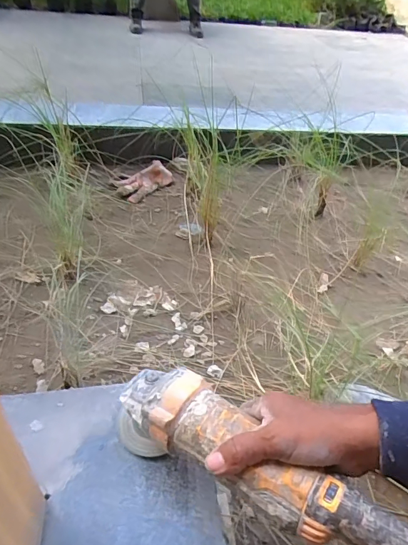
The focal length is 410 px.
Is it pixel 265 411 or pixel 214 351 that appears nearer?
pixel 265 411

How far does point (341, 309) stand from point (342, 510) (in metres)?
0.528

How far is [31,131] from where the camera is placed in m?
0.938

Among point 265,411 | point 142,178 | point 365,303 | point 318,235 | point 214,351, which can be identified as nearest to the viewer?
point 265,411

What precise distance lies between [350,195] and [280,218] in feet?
0.937

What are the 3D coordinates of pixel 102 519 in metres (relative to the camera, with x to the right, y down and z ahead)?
(-0.100, 0.242, 0.398)

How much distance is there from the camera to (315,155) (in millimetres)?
1083

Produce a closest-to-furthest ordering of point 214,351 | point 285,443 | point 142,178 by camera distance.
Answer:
point 285,443
point 214,351
point 142,178

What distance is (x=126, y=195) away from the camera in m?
1.017

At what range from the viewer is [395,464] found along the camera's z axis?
30.6 centimetres

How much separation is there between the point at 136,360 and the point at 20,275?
11.97 inches

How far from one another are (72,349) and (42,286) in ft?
0.564

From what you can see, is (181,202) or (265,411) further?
(181,202)

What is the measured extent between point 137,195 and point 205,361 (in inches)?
20.27

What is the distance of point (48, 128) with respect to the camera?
98.2cm

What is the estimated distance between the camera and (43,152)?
3.094ft

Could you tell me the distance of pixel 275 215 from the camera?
1016 millimetres

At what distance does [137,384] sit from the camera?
438 millimetres

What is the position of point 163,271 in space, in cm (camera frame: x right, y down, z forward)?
(-8.3, -0.2, 83.1)

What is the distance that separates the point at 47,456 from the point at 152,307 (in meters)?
0.352

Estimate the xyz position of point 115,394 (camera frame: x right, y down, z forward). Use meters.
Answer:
(-0.109, 0.150, 0.500)

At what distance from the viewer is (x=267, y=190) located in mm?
1073

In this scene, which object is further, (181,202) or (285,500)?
(181,202)
